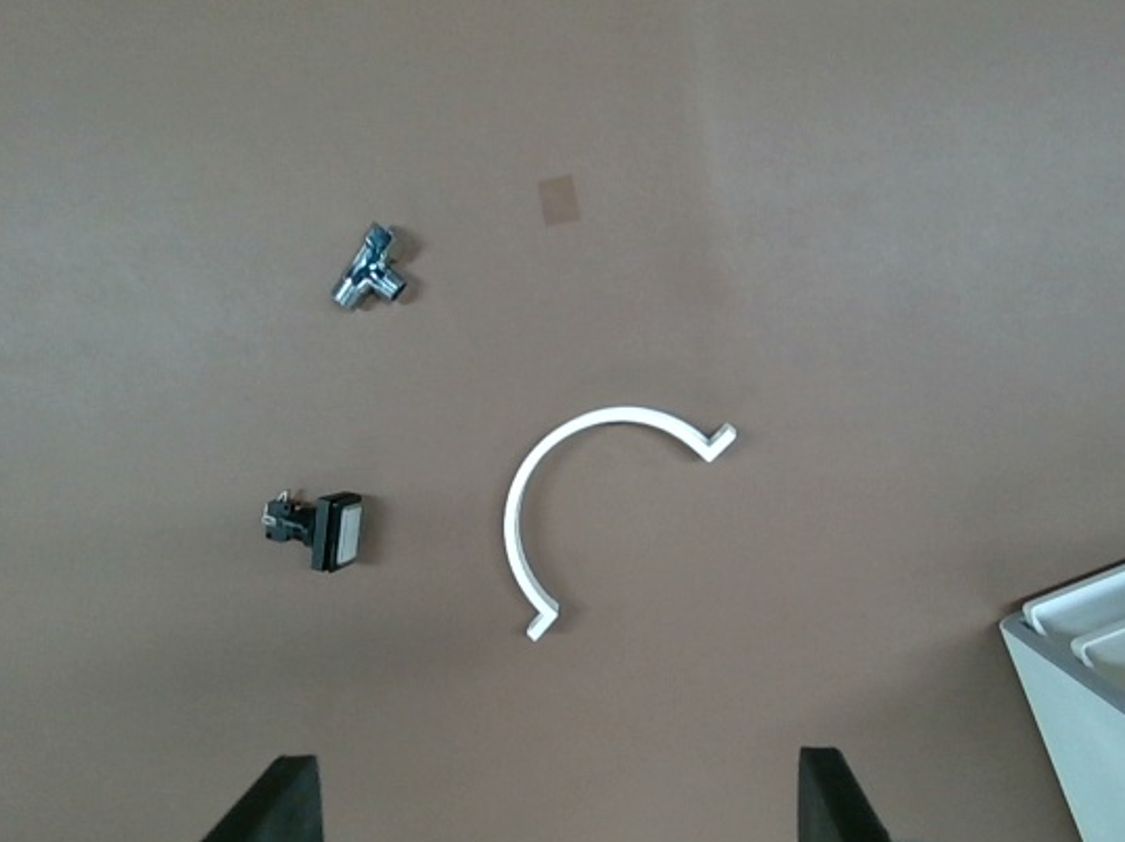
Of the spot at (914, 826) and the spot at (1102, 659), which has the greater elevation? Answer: The spot at (1102, 659)
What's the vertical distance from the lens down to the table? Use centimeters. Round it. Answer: About 55 cm
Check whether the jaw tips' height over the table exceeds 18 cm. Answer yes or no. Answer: Yes
